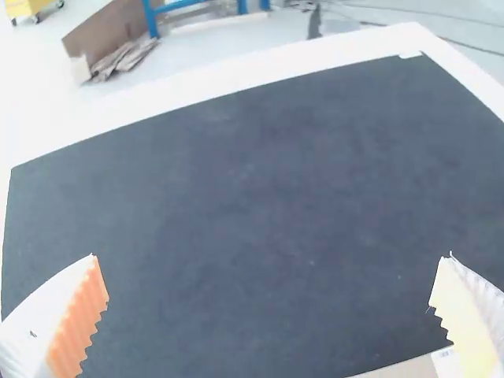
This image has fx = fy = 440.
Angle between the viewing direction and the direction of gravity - 45°
